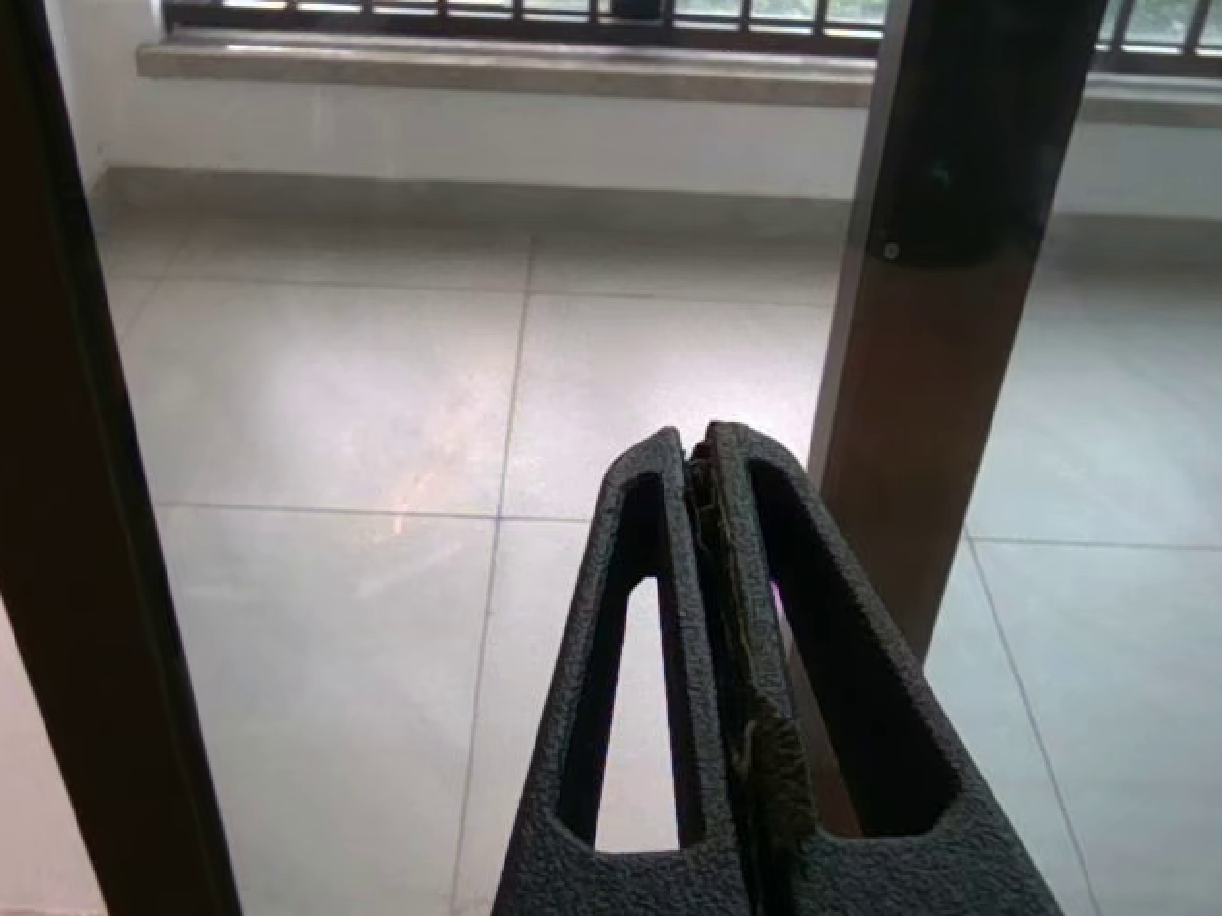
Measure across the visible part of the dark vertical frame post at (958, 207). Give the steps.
Real size ≈ 9.1 cm
Endpoints: (858, 181), (1042, 230)
Size in pixels = √((1042 − 858)² + (230 − 181)²) = 190 px
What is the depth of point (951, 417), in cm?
65.3
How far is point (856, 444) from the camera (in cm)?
66.8
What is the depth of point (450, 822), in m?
0.85
